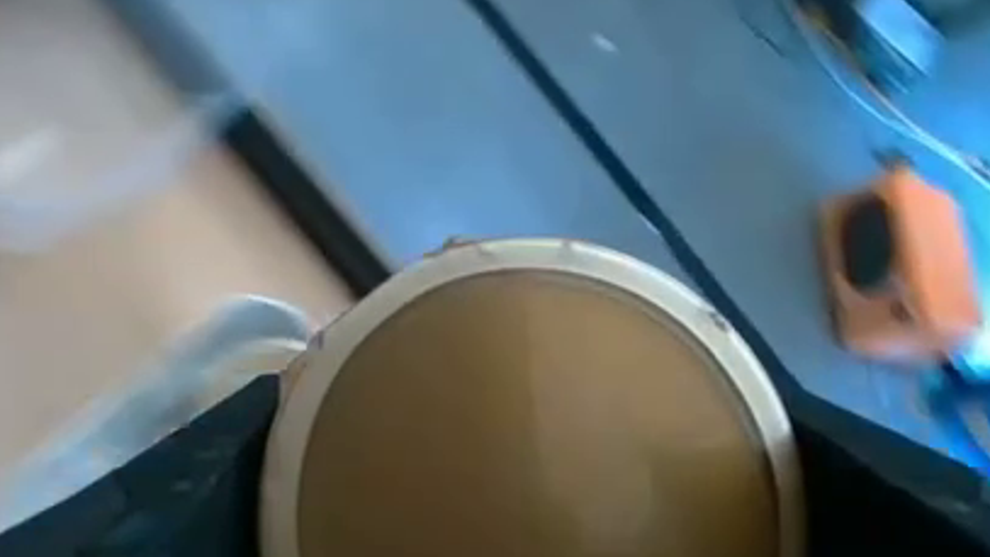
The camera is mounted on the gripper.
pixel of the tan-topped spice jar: 531,482
